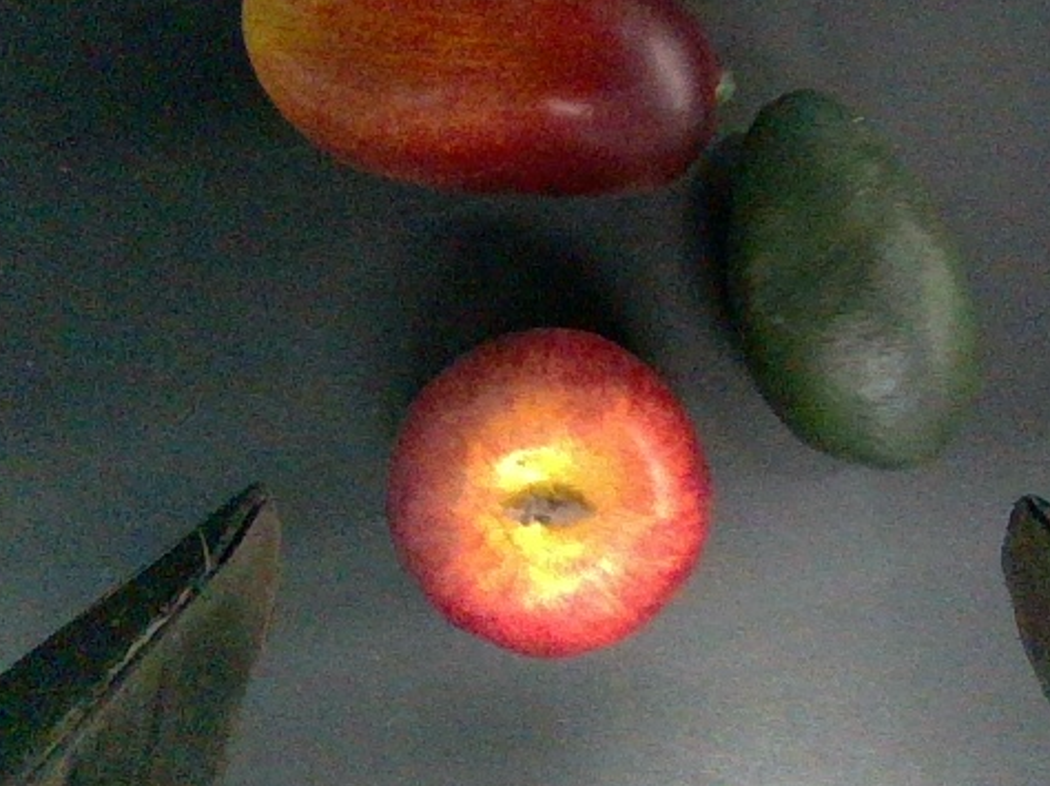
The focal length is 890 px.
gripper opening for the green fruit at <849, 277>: 53mm
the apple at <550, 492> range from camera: 184mm
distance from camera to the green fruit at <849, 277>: 200mm
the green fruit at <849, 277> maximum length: 94mm
